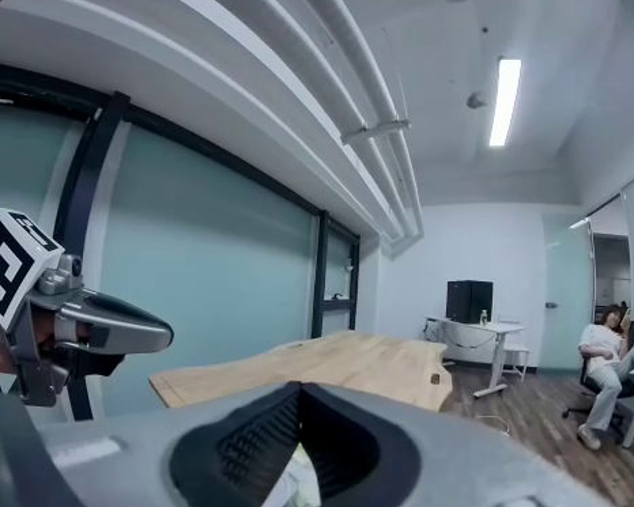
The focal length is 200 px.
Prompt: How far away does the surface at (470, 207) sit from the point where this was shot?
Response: 3.02 metres.

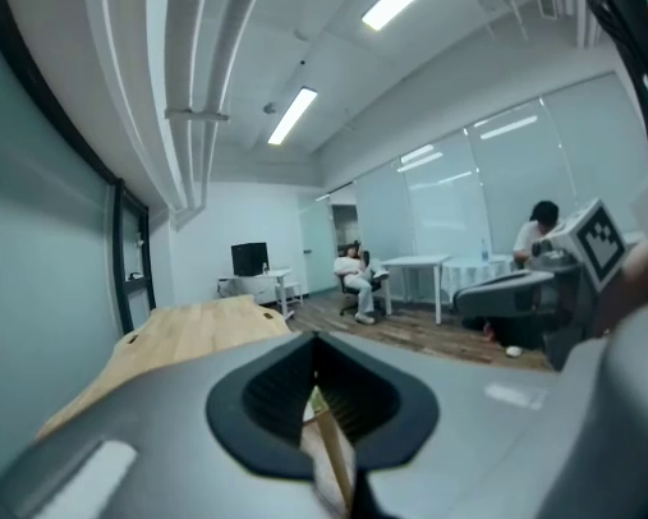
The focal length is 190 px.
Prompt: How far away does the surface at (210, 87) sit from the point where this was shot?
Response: 0.71 metres.

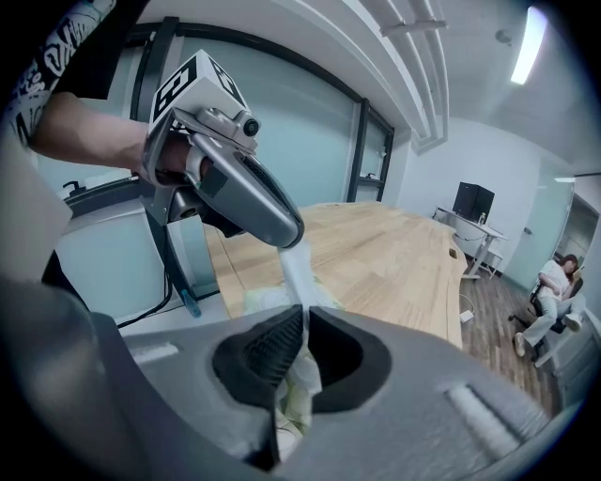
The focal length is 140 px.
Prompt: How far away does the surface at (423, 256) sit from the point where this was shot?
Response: 0.38 metres.

